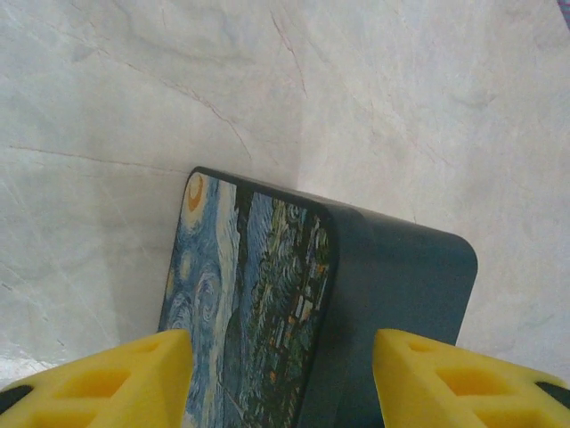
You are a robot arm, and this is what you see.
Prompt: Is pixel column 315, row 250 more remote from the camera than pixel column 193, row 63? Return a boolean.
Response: false

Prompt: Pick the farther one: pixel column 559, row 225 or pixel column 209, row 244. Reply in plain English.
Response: Pixel column 559, row 225 is the farther one.

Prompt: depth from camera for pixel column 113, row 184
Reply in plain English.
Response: It's about 17.6 cm away.

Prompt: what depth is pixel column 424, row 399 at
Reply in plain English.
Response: Depth: 6.3 cm.

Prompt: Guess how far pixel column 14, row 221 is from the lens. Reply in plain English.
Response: I'd say 15.9 cm.

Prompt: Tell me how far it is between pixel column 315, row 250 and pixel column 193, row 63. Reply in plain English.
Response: Roughly 13.5 cm.

